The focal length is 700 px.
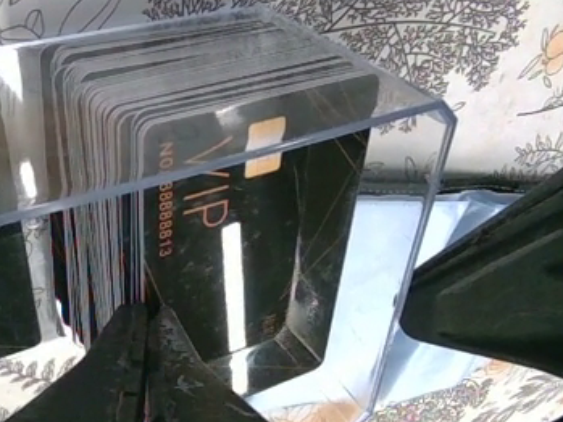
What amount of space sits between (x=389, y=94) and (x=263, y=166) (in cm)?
2.8

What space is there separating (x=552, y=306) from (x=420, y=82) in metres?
0.092

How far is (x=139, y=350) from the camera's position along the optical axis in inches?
4.35

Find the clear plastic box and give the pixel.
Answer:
(425,182)

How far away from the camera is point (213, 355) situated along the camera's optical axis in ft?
0.533

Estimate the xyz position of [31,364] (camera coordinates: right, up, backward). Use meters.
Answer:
(-0.074, -0.046, -0.196)

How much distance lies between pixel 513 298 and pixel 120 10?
0.105 m

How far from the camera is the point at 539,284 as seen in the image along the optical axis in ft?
0.492

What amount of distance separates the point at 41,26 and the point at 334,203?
7.5cm

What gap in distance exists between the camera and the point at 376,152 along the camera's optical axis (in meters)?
0.228

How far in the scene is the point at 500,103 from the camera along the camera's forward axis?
0.820ft

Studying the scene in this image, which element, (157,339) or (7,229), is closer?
(157,339)

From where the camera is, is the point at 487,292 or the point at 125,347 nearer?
the point at 125,347

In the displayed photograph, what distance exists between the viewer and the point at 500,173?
273mm

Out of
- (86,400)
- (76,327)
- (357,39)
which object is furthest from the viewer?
(357,39)

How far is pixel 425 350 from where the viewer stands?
1.031 ft

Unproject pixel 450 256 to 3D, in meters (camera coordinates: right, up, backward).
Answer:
(0.036, -0.010, -0.161)

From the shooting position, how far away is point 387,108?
139mm
